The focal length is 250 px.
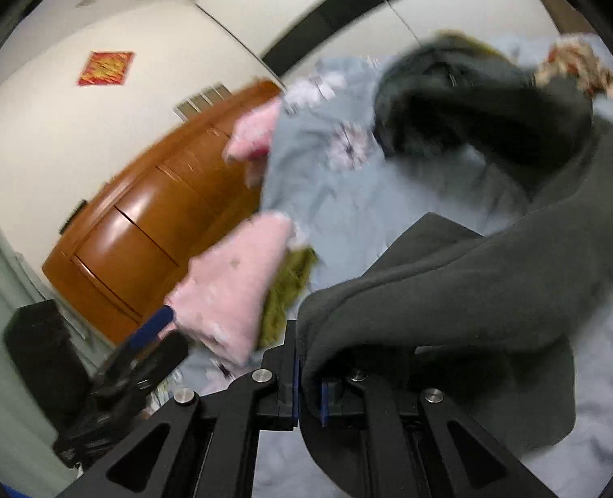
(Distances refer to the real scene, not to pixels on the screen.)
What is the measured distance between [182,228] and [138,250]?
20.8 centimetres

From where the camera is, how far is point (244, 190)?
115.4 cm

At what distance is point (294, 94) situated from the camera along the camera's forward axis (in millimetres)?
639

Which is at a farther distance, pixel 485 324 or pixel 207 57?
pixel 207 57

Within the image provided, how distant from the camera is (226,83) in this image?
139.3 cm

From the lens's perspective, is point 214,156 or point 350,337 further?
point 214,156

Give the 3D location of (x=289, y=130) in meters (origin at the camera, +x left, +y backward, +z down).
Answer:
(0.046, -0.628, -0.324)

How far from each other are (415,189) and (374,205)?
0.079 meters

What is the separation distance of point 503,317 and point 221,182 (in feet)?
3.813

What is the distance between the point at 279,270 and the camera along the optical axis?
38.3cm

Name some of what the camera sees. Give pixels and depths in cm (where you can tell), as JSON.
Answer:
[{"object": "olive-green fabric", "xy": [288, 284], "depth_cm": 38.9}, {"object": "dark grey garment", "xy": [467, 276]}, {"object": "red paper decoration", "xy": [106, 68]}]

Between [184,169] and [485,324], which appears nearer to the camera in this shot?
[485,324]

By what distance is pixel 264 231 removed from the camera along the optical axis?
39.9cm

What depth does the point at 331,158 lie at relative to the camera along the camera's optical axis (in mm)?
597

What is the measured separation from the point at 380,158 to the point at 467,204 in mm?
284

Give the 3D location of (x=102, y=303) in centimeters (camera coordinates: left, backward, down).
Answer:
(76.2, -68.8, 19.1)

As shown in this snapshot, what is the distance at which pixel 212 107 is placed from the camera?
1.173m

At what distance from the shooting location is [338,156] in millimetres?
590
